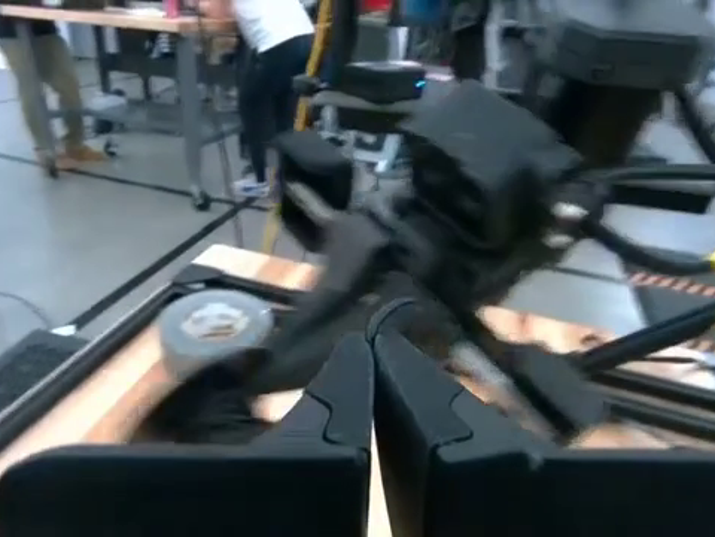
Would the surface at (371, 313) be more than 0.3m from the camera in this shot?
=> No
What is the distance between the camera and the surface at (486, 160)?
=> 0.17m
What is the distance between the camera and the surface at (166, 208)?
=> 2.67m
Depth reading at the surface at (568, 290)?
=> 2.34m
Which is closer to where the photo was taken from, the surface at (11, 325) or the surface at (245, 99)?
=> The surface at (11, 325)
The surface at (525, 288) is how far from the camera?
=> 2.30m
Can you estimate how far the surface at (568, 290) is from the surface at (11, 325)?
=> 2.36m
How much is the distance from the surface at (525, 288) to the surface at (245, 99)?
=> 1.75m
